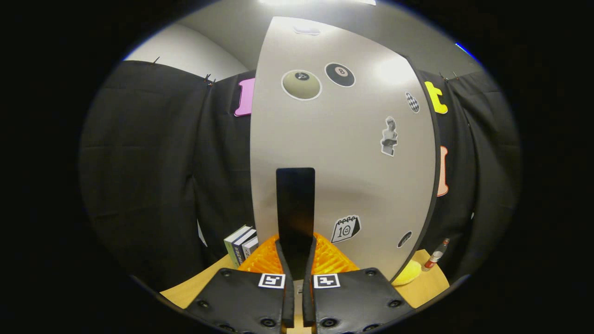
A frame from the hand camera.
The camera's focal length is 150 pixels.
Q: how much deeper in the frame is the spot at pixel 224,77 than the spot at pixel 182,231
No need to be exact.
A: 0.33 m
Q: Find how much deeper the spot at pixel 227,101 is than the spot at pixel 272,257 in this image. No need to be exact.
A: 0.66 m
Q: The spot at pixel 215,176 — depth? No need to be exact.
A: 0.80 m
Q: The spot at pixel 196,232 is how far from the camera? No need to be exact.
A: 0.77 m
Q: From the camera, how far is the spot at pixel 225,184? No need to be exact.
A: 0.79 m
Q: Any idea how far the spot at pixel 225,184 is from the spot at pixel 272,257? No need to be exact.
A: 0.80 m
